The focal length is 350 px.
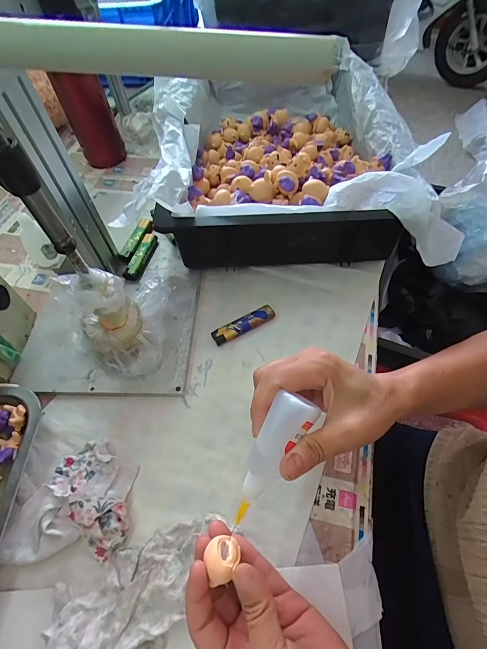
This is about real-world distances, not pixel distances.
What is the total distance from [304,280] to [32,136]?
12.93 inches

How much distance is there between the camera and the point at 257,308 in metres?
0.439

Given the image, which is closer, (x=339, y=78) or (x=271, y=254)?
(x=271, y=254)

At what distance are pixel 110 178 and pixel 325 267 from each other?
42.7cm

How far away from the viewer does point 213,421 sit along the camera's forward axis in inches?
14.51

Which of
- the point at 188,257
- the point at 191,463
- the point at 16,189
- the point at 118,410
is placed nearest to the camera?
the point at 16,189

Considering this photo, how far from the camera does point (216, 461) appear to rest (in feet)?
1.137

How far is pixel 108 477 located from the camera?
1.088 feet

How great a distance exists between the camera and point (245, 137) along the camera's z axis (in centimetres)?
62.3

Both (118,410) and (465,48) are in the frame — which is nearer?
(118,410)

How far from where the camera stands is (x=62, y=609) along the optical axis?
279mm

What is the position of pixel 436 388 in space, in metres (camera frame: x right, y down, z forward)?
(0.166, 0.055, 0.302)

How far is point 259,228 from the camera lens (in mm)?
399

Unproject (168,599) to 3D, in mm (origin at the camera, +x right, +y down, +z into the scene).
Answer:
(-58, 211, 270)

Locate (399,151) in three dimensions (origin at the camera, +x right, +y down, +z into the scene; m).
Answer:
(0.197, -0.219, 0.444)

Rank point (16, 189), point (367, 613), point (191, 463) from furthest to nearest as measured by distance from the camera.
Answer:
point (191, 463) > point (367, 613) > point (16, 189)

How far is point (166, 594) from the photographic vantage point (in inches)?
10.69

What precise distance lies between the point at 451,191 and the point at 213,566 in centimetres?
68.9

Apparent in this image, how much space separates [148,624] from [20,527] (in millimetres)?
142

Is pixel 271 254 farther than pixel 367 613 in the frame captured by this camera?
Yes

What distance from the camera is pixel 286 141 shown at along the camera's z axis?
56.1 centimetres

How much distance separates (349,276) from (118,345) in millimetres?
297

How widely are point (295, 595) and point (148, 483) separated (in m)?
0.160
